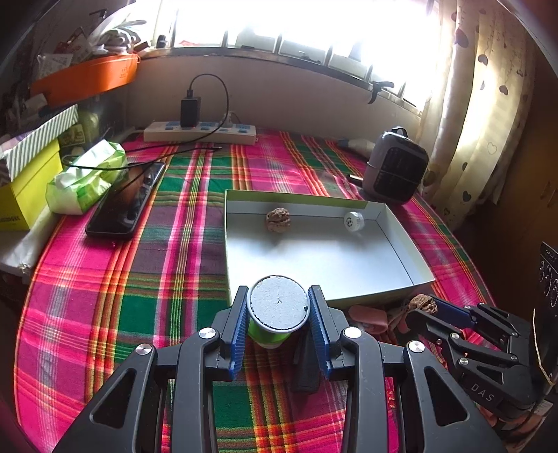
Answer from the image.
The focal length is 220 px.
From the grey lid at (278, 307) to the phone at (127, 205) it is 9.4 inches.
Weighing the grey lid at (278, 307) against the phone at (127, 205) for camera distance, the nearer is the grey lid.
Between the small white cap at (353, 220) and point (220, 120), the one lying at greater depth is point (220, 120).
Along the camera's viewing axis, the open box at (415, 259) is 9.6 inches out.
In camera coordinates, point (372, 159) has a depth of 14.0 inches.
Looking at point (333, 343) and point (226, 125), the camera sits closer to point (333, 343).
In camera coordinates, point (281, 94) has a depth of 19.8 inches.
